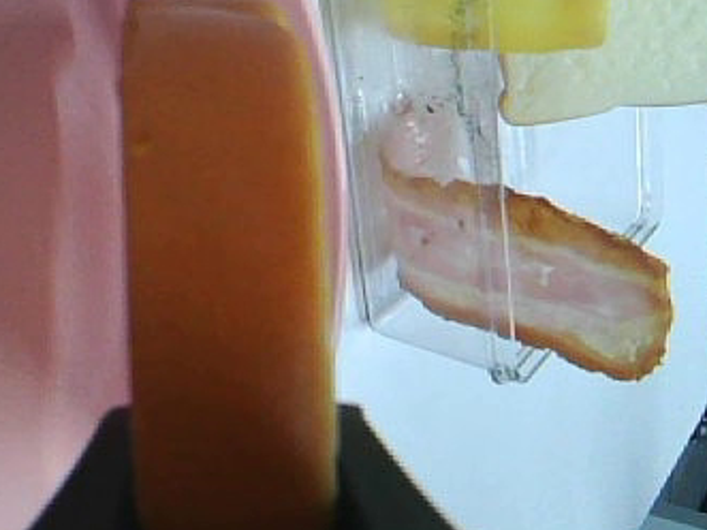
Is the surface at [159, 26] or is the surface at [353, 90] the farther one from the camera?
the surface at [353, 90]
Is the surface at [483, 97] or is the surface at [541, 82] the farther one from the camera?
the surface at [541, 82]
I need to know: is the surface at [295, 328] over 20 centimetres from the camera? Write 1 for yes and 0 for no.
0
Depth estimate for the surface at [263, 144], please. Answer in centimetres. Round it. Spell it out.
nine centimetres
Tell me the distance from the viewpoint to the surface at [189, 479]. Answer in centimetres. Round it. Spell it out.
nine centimetres
